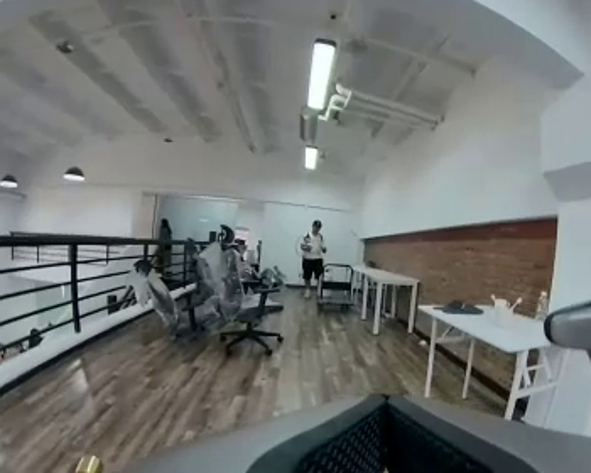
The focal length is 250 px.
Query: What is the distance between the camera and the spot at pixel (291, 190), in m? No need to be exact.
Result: Close to 5.95 meters.
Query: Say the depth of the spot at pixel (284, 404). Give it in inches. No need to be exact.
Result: About 62 inches.
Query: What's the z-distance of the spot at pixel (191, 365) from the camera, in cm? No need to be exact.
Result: It's 212 centimeters away.
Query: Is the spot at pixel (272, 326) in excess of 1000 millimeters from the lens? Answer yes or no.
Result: Yes.
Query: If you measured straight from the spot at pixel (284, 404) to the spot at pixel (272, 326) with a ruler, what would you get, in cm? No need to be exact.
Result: Just about 176 centimeters.
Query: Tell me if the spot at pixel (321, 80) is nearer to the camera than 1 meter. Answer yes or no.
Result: No.
